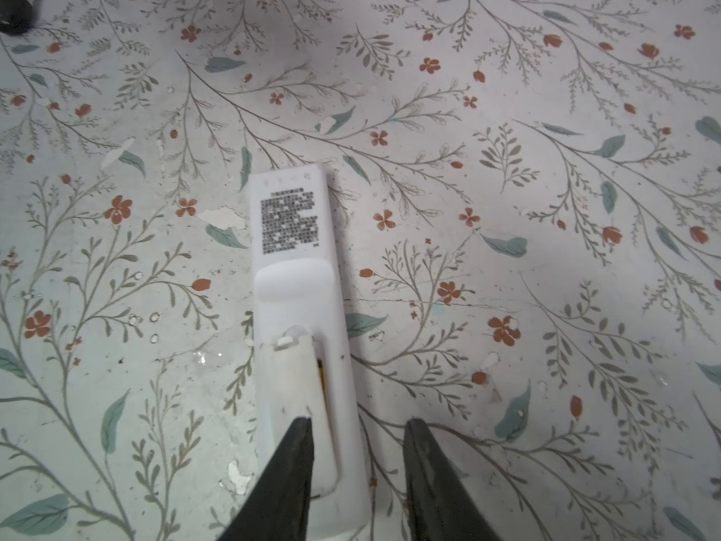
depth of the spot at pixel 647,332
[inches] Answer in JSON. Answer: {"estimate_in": 6.7}
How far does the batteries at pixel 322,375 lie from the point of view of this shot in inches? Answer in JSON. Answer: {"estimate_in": 5.8}
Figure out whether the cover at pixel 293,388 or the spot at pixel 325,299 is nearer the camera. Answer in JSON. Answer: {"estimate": "cover at pixel 293,388"}
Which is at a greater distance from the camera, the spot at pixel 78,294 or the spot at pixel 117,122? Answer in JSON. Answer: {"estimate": "spot at pixel 117,122"}
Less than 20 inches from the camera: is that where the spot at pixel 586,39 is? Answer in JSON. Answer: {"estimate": true}
